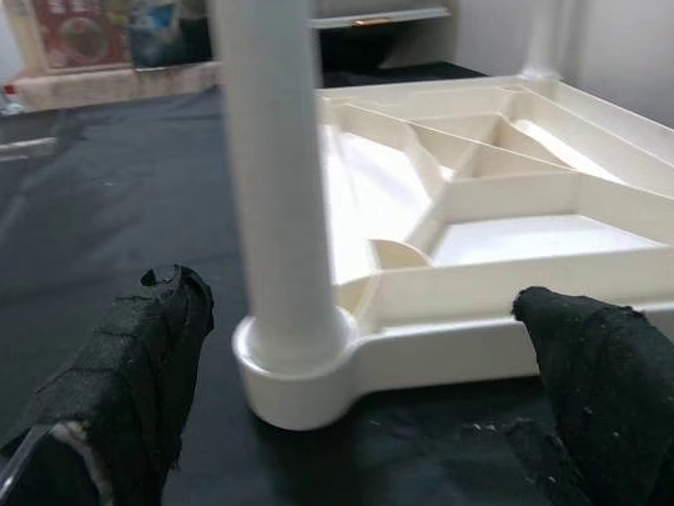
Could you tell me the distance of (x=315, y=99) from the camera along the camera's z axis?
0.517 ft

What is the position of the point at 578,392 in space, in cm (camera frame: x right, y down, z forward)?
(3.9, 2.3, 8.3)

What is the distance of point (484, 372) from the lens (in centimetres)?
21.2

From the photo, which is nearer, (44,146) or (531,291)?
(531,291)

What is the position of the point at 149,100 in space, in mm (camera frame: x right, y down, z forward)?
(-239, -193, 639)

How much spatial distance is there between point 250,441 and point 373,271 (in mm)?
94

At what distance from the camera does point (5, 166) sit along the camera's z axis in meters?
0.460

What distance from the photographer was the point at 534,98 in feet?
1.628

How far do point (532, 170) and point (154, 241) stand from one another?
261 mm

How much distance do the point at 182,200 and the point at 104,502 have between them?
0.337m

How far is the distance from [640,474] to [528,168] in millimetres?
316

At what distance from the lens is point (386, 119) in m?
0.452

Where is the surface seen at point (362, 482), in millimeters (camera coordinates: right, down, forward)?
(9, 79, 178)

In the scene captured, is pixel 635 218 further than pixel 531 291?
Yes

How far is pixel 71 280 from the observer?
0.297 meters

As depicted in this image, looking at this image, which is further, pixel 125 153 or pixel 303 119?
pixel 125 153

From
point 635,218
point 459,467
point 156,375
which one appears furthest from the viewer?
point 635,218

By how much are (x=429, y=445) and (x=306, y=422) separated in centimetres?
4.6

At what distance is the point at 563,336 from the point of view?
8.9 centimetres

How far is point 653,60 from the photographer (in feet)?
1.494

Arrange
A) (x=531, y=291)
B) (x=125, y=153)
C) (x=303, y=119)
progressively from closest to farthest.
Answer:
(x=531, y=291), (x=303, y=119), (x=125, y=153)

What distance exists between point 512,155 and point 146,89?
0.674m

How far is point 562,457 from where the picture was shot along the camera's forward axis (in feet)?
0.292
